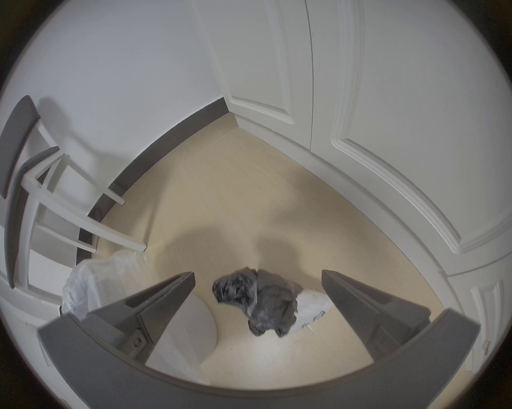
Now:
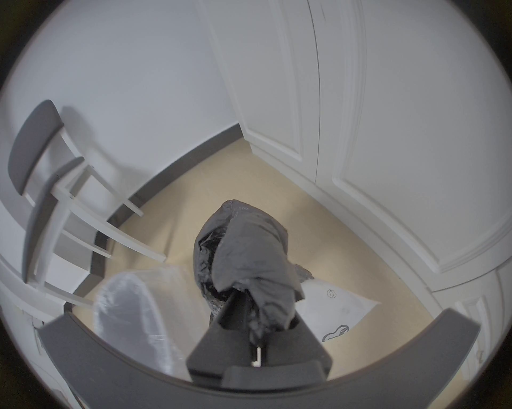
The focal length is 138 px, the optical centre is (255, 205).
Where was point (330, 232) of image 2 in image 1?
[329, 208]
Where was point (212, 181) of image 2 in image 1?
[195, 160]
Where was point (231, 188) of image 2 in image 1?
[214, 165]
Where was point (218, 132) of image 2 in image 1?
[201, 108]
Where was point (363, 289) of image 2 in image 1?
[370, 274]
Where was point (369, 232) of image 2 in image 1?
[375, 206]
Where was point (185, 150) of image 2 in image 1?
[165, 129]
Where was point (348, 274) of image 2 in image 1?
[353, 257]
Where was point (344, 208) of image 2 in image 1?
[346, 179]
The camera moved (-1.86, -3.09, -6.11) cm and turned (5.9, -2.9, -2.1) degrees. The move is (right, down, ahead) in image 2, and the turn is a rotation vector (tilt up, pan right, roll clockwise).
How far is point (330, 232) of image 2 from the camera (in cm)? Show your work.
Match in image 1: (329, 208)
Lens distortion: too large to triangulate
Estimated depth ≈ 36.2 cm
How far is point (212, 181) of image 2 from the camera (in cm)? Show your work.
Match in image 1: (195, 160)
Lens distortion: too large to triangulate
Estimated depth ≈ 61.9 cm
